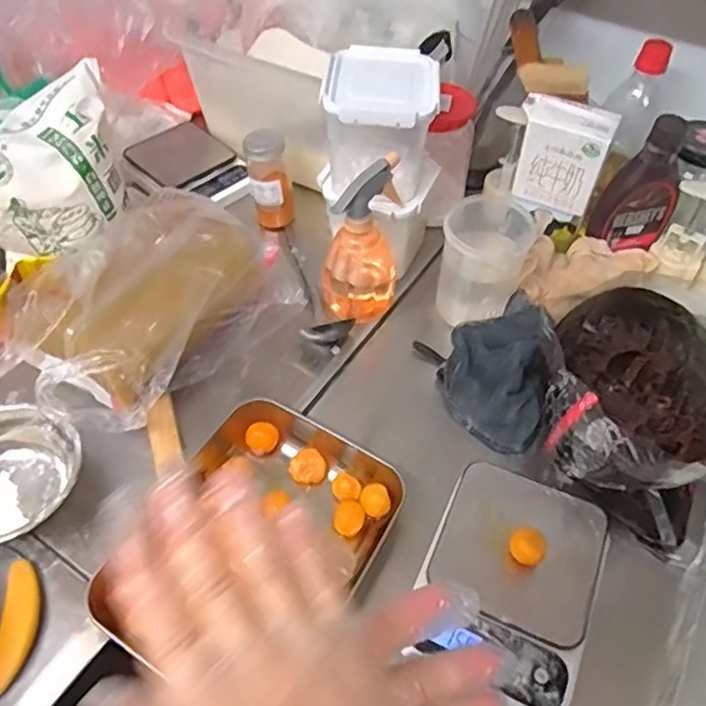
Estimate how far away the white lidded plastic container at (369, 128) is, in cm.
70.0
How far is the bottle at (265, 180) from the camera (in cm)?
83.1
